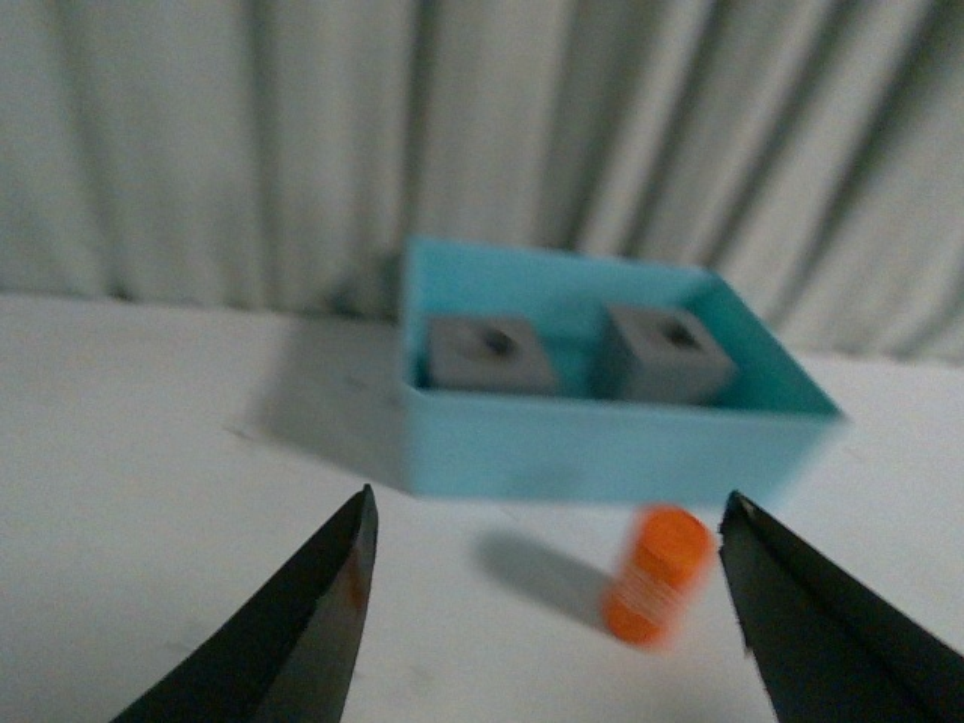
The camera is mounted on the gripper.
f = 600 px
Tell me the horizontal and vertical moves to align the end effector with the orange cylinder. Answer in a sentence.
The in-plane displacement between the gripper axis and the orange cylinder amounts to 9.0 centimeters to the right and 17.7 centimeters down.
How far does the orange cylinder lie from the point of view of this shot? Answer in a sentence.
The orange cylinder is at a depth of 31.8 centimeters.
